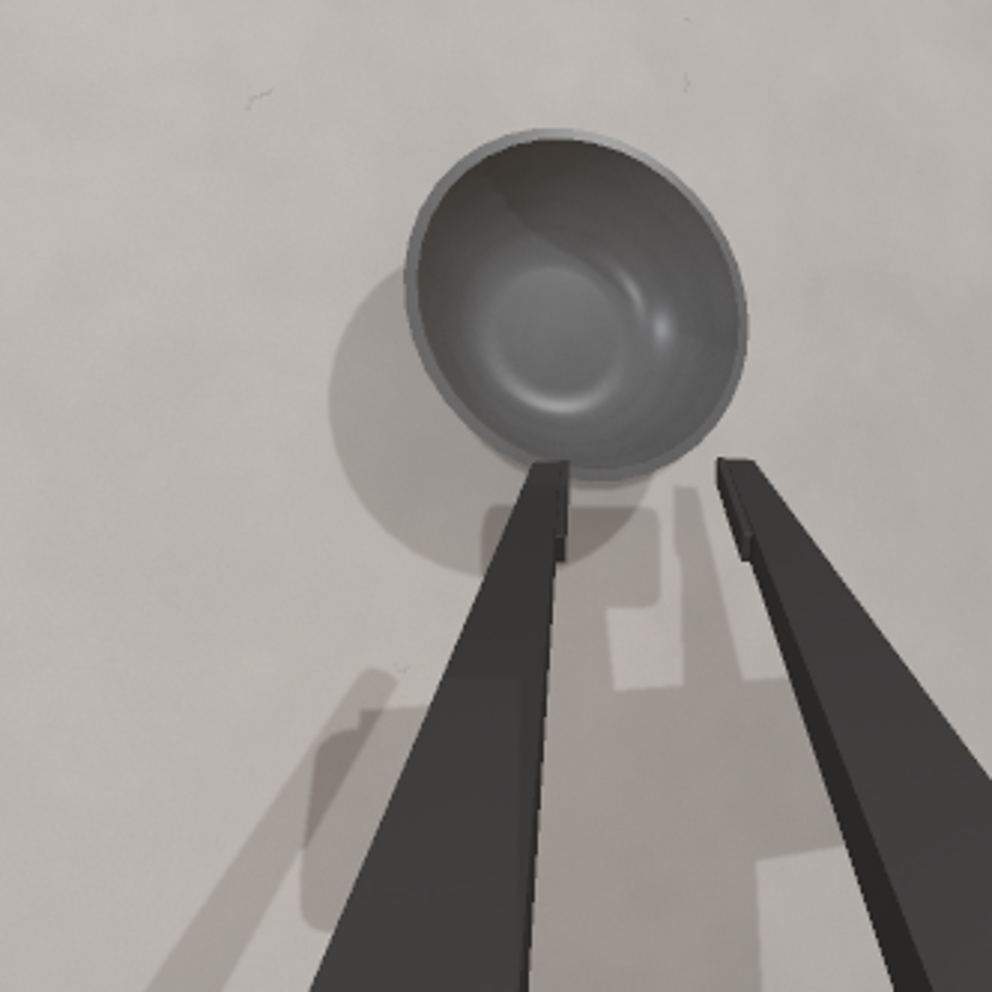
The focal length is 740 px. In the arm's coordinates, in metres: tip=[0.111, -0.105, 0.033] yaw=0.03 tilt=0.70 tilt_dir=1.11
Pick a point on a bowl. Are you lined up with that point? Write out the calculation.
Bowl: at (575, 303)
Where the gripper would land, going straight down: (548, 495)
Error right in the image ≈ 0.008 m
Error up in the image ≈ 0.055 m
Image right, in the arm's axes = (cos(yaw), sin(yaw)) = (cos(0.03), sin(0.03)) = (1.000, 0.030)
Image up, in the arm's axes = (-sin(yaw), cos(yaw)) = (-0.030, 1.000)
Move = error right × image right + error up × image up = 0.008 × (1.000, 0.030) + 0.055 × (-0.030, 1.000) = (0.006, 0.055) m
Target = tip + move = (0.111, -0.105) + (0.006, 0.055) = (0.117, -0.050) m
Length of the move = √(0.006² + 0.055²) = 0.055 m
Lined up (within 0.02 m)? 0.055 ≥ 0.02, so no
